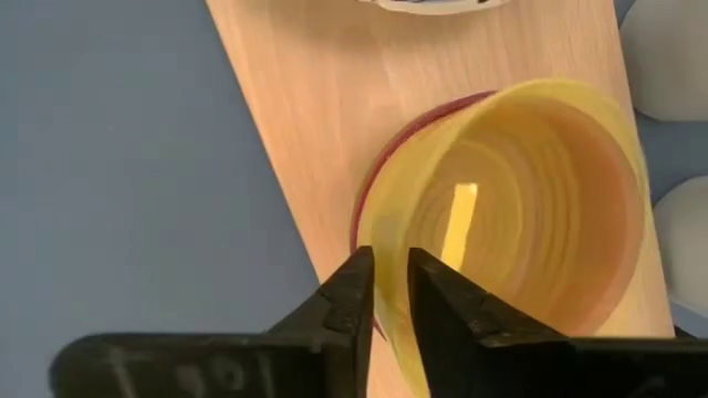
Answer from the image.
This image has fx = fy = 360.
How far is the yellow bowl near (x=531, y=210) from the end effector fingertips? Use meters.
0.084 meters from the fingertips.
